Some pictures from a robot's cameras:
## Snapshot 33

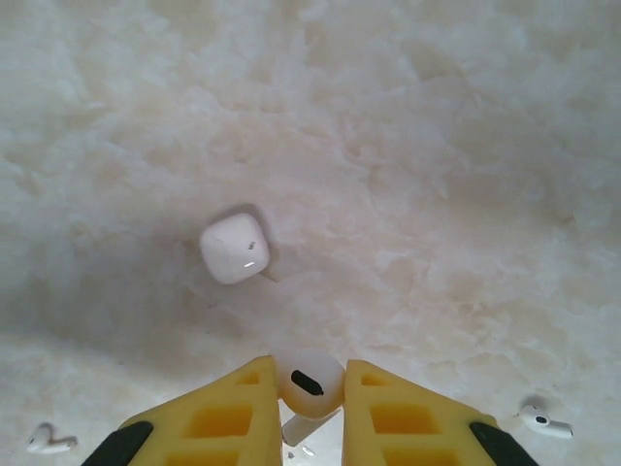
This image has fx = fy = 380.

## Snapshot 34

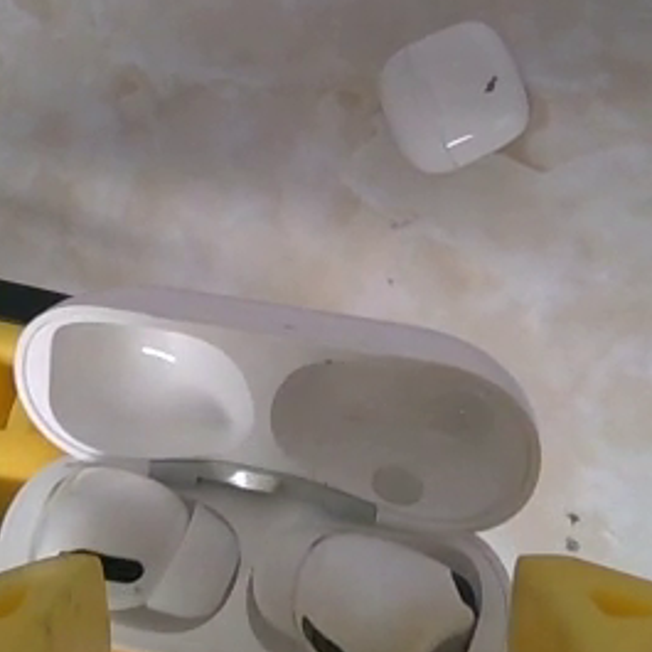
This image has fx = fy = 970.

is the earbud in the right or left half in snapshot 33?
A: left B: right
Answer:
B
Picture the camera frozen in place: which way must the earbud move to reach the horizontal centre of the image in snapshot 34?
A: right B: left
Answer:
A
